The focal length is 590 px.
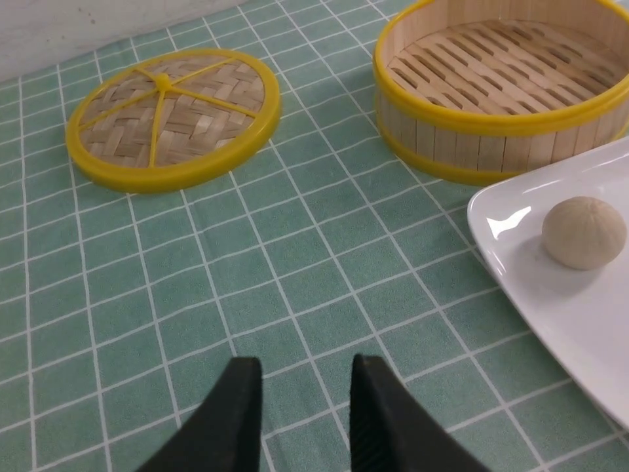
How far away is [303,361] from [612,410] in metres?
0.190

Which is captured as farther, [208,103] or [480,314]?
[208,103]

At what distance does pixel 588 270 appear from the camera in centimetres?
41.6

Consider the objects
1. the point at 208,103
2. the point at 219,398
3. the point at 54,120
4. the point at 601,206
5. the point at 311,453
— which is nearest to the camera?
the point at 219,398

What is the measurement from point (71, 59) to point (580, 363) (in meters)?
0.688

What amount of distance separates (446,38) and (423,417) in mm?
588

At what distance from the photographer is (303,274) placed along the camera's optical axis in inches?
18.53

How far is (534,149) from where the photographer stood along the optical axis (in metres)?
0.472

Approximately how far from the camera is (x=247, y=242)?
19.74 inches

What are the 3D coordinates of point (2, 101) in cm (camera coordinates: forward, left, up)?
(71.5, 38.4, 16.5)

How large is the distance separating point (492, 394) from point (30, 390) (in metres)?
0.323

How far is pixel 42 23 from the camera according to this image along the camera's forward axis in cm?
71.6

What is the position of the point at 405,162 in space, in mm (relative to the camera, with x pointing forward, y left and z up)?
(544, -83, 66)

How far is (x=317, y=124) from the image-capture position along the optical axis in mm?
605

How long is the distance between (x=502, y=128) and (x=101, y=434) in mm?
363

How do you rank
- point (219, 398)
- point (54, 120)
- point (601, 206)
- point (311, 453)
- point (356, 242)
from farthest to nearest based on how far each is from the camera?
point (54, 120)
point (356, 242)
point (601, 206)
point (311, 453)
point (219, 398)

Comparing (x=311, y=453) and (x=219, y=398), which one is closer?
(x=219, y=398)

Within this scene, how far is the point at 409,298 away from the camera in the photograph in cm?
44.3

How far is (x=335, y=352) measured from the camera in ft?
1.370

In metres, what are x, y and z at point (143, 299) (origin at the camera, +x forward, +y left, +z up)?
(0.470, 0.138, -0.052)

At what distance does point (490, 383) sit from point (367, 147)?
10.39 inches

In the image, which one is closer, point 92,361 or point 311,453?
point 311,453

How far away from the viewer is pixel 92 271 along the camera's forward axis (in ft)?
1.636
